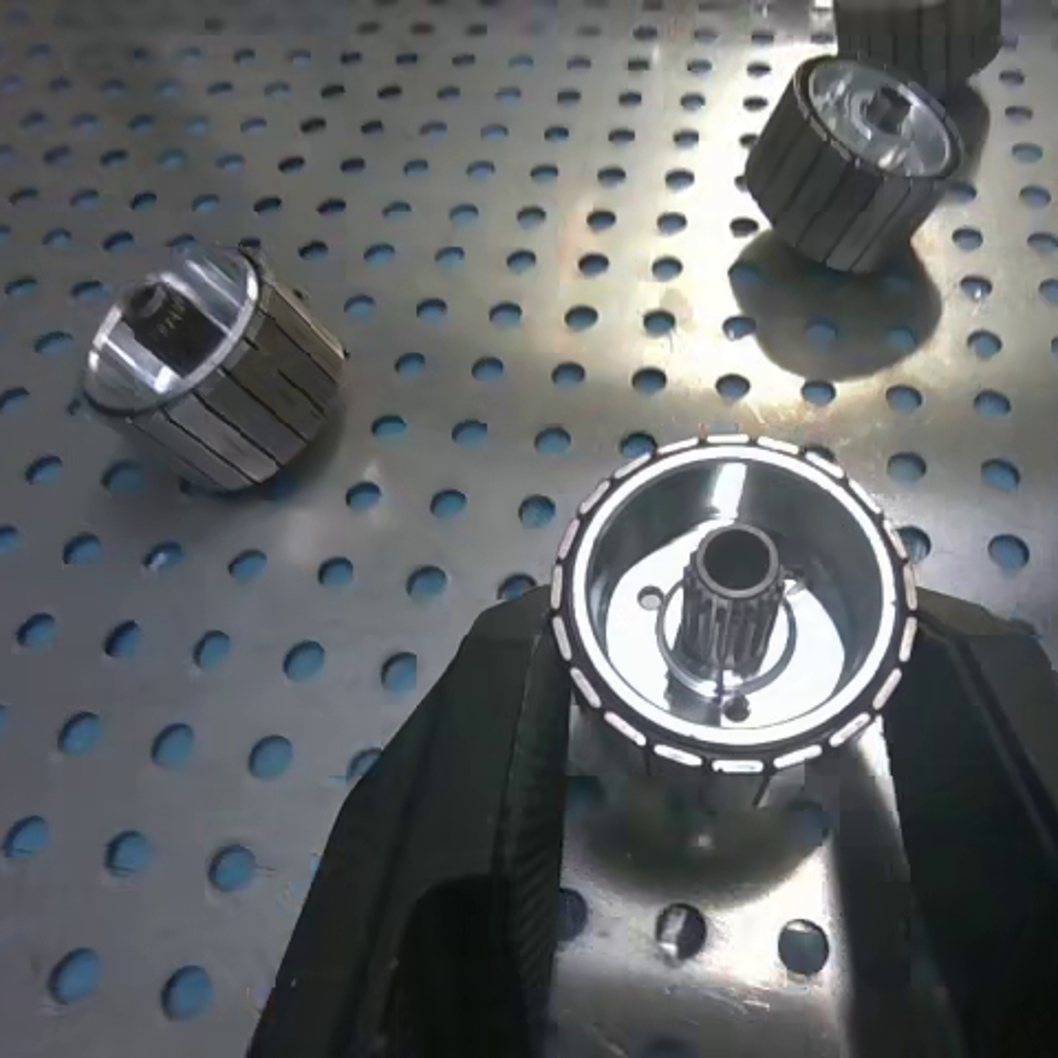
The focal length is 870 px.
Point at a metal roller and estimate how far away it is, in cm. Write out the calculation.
Position in the image: (210, 364)
Edges: (129, 289), (296, 456)
Apparent span = sqrt((296 - 129)^2 + (456 - 289)^2) = 236 px
Real span: about 3.6 cm
Distance = focal length * real span / apparent span = 870 * 3.6 / 236 = 13.3 cm
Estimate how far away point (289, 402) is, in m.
0.140
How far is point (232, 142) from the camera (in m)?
0.218
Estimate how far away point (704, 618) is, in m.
0.097
